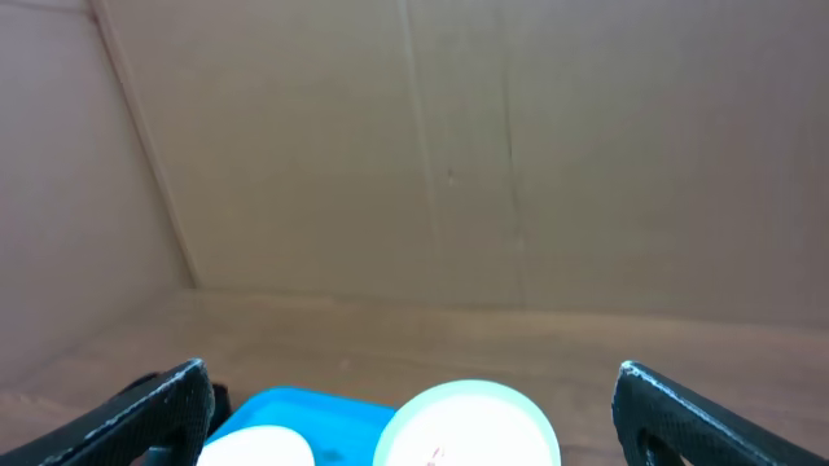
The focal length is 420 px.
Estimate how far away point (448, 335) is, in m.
0.68
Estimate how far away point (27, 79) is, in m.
0.81
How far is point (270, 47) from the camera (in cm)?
74.3
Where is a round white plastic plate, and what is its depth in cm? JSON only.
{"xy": [470, 425], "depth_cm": 47.3}
